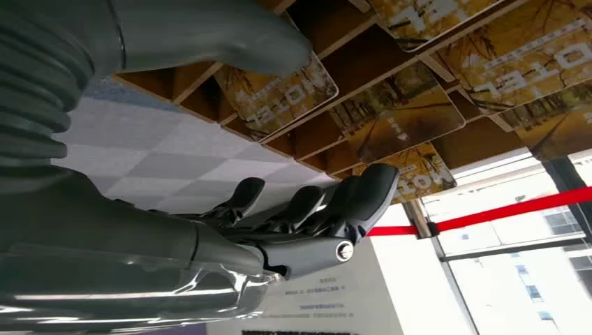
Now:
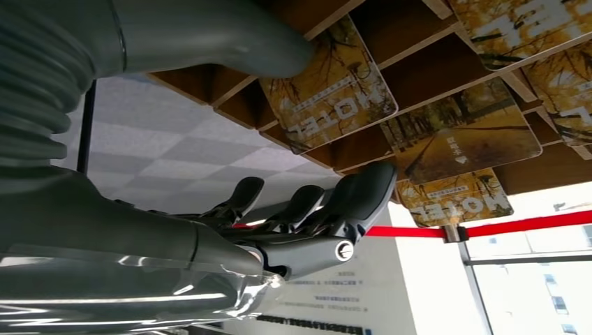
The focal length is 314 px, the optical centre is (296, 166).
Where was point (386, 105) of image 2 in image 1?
[328, 88]
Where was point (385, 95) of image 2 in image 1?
[326, 80]
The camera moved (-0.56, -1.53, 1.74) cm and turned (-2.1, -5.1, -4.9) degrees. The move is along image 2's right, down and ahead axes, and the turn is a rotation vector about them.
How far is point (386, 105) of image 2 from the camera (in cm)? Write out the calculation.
Same point in image 1: (328, 88)
Lens distortion: small
Without the rotation = (328, 88) rotated by (2.1, 5.1, 4.9) degrees = (364, 79)
Disparity in y = 79 - 105 = -26 px
Pixels from centre = 79 - 166 = -87 px
Depth = (focal length * move down - pixels from centre * move ahead) / disparity = (314 * (-1.53) - (-87) * 1.74) / (-26) = (-480.42 - (-151.38)) / (-26) = -329.04 / (-26) = 12.7 cm
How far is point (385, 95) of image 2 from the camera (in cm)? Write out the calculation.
Same point in image 1: (326, 80)
Lens distortion: small
Without the rotation = (326, 80) rotated by (2.1, 5.1, 4.9) degrees = (363, 70)
Disparity in y = 70 - 95 = -25 px
Pixels from centre = 70 - 166 = -96 px
Depth = (focal length * move down - pixels from centre * move ahead) / disparity = (314 * (-1.53) - (-96) * 1.74) / (-25) = (-480.42 - (-167.04)) / (-25) = -313.38 / (-25) = 12.5 cm
